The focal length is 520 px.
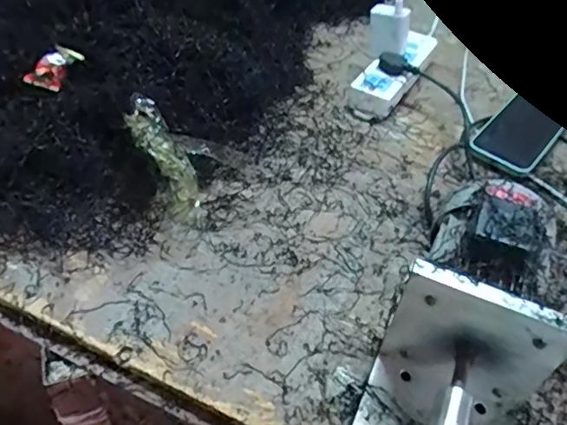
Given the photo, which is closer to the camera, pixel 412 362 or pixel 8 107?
pixel 412 362

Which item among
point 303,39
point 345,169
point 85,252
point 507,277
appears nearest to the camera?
point 507,277

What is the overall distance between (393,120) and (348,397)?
38.5cm

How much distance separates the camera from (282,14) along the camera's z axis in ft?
2.37

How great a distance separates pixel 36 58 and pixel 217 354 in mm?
397

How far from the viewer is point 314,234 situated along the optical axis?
533 millimetres

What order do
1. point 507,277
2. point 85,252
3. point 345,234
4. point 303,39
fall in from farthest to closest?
1. point 303,39
2. point 345,234
3. point 85,252
4. point 507,277

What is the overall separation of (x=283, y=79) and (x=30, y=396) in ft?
3.03

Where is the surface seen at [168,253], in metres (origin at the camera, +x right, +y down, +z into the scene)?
(-0.110, 0.040, 0.499)

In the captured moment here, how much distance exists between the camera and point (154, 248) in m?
0.50

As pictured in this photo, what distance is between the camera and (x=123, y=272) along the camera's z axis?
0.48 metres

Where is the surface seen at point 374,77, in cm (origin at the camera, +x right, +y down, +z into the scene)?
(11.9, -17.7, 68.1)

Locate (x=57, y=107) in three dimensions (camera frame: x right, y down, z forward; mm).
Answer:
(-232, -108, 534)

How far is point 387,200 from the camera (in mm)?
574

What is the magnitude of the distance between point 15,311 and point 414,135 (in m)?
0.49

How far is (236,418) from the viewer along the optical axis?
0.40m

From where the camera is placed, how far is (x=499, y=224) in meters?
0.38

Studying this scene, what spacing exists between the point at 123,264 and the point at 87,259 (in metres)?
0.03

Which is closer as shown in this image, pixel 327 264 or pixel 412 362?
pixel 412 362

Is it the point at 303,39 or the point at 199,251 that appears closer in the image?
the point at 199,251

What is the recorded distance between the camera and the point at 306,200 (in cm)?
56.5

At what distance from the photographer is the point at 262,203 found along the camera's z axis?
21.91 inches

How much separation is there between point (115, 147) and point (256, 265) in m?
0.19
